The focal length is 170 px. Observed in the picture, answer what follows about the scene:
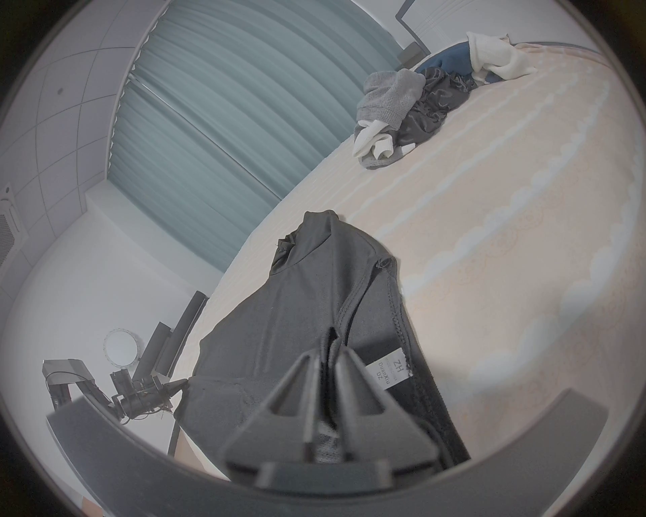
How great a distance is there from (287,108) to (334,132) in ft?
1.47

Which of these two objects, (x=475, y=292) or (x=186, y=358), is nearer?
(x=475, y=292)

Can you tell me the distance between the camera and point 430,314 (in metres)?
0.10

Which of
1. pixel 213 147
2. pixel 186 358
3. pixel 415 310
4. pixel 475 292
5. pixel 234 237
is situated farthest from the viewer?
pixel 234 237

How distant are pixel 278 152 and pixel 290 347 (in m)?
1.66

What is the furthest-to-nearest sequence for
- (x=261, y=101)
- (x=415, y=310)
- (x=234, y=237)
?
(x=234, y=237)
(x=261, y=101)
(x=415, y=310)

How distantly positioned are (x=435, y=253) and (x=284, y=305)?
191 mm

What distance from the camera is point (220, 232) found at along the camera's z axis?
6.604 feet

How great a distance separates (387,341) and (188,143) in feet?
7.20

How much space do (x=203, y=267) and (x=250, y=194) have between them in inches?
55.29

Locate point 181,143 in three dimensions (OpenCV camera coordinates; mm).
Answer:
(-1445, -1173, 1268)

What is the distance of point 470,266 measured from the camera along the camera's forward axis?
3.61 inches

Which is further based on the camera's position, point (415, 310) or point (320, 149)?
point (320, 149)

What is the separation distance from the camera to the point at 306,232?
13.10 inches

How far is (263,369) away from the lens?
0.17 m

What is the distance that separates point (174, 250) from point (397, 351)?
285.5 centimetres

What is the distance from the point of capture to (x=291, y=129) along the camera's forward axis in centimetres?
126.6

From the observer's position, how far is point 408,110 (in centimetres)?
20.3

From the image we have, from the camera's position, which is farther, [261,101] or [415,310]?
[261,101]

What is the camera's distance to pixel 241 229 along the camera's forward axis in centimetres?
197.0

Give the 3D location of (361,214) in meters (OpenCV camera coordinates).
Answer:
(0.055, -0.062, 0.236)

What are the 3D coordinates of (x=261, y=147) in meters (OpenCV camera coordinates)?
(-0.556, -1.009, 1.373)

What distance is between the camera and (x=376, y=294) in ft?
0.45
